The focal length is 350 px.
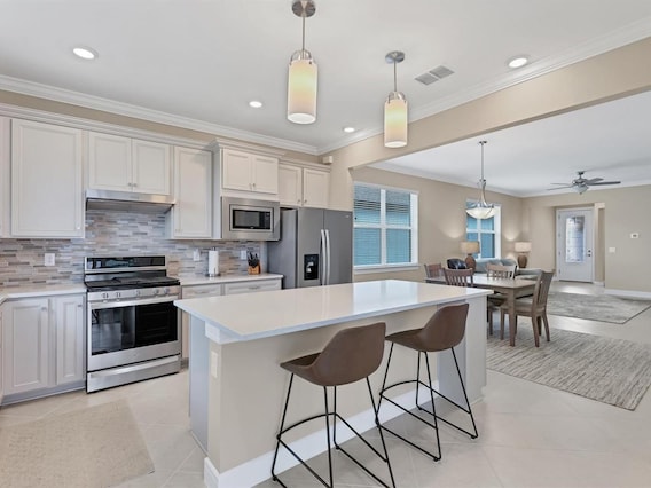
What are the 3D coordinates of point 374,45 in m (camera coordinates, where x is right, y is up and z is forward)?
(0.36, 1.45, 2.52)

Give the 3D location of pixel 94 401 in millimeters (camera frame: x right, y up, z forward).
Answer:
(-1849, -1263, 2809)

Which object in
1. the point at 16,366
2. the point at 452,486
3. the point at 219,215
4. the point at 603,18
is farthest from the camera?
the point at 219,215

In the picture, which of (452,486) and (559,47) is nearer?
(452,486)

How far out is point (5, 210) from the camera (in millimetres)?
2866

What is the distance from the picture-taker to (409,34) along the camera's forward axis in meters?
2.40

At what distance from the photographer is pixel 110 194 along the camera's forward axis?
3.21 meters

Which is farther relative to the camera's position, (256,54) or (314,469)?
(256,54)

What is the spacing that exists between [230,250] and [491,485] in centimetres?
348

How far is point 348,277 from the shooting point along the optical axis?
4605 millimetres

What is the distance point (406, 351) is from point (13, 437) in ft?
8.87

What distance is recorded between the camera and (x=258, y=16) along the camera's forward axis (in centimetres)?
222

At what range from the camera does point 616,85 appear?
7.77ft

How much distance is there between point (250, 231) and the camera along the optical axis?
13.3 feet

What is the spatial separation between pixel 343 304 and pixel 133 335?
7.06ft

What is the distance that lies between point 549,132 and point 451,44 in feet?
9.34

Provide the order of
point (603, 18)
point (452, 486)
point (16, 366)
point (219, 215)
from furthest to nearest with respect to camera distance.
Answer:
point (219, 215) > point (16, 366) > point (603, 18) > point (452, 486)

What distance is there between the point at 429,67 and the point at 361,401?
8.58 feet

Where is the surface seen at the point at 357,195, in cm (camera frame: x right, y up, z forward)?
(54, 83, 594)

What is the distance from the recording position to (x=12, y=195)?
2.89 m

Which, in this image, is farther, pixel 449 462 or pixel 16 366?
pixel 16 366

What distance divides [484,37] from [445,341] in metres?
2.10

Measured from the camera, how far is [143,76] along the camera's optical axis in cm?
300
